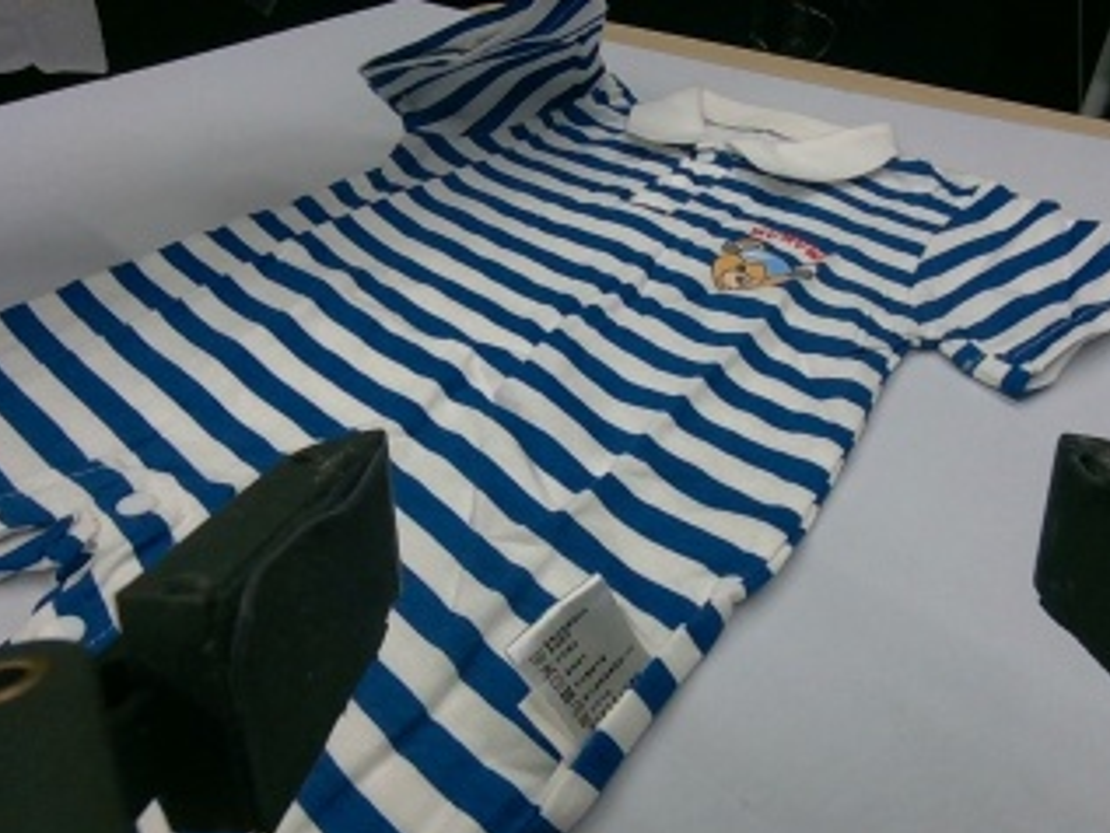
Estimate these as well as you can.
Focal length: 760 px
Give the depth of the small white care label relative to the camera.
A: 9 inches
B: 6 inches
B
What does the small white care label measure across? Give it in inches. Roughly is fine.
1 inch
